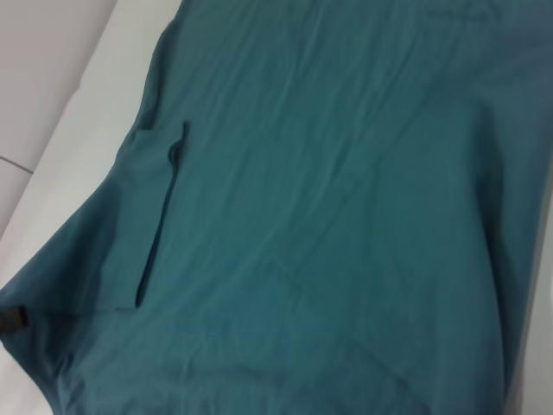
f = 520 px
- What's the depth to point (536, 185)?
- Somewhere near 0.220 m.
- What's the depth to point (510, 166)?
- Somewhere near 0.226 m.
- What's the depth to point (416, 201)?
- Somewhere near 0.264 m.
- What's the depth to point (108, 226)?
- Somewhere near 0.501 m.
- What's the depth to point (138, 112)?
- Somewhere near 0.573 m.
